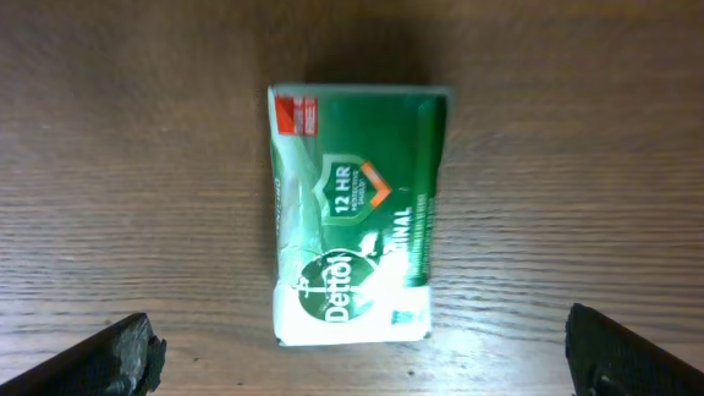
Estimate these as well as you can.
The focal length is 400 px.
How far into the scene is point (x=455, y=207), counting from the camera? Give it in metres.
Approx. 0.154 m.
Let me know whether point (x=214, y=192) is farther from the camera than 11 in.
No.
